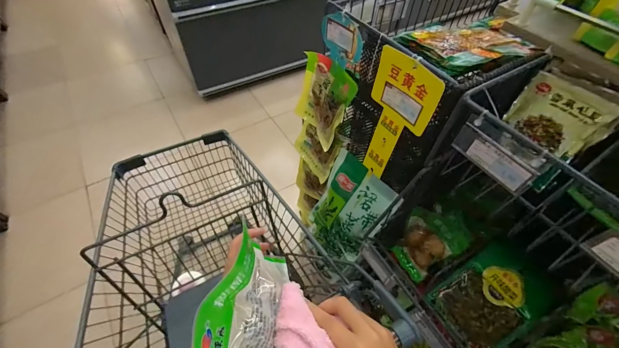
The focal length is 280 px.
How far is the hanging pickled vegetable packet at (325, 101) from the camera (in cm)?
64.3
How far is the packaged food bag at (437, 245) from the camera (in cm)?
65.1
